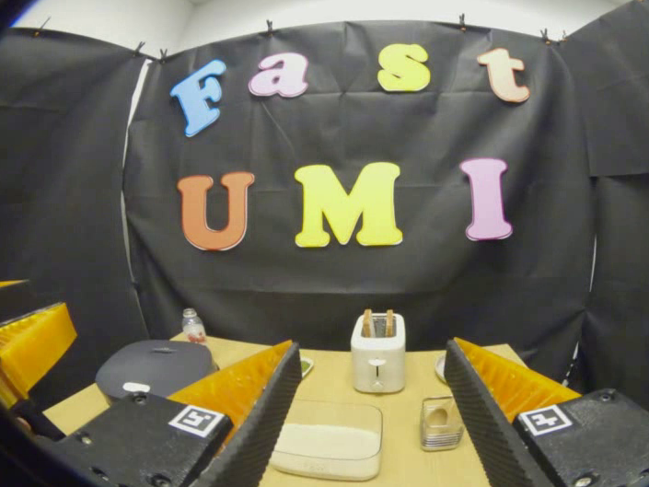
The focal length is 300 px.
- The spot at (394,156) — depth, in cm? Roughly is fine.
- Around 98 centimetres
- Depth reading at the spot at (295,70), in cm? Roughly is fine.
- Around 100 centimetres
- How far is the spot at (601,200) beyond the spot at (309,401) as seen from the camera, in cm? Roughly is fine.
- Around 10 centimetres
